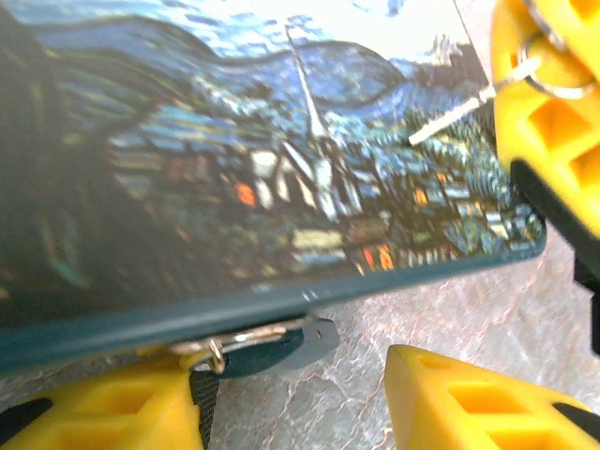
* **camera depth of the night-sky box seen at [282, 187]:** 2.0 in.
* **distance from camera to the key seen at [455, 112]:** 3.1 in.
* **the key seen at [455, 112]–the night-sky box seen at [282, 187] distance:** 2.0 in.
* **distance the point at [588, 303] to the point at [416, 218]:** 11.5 in.
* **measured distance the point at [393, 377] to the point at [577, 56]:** 3.0 in.
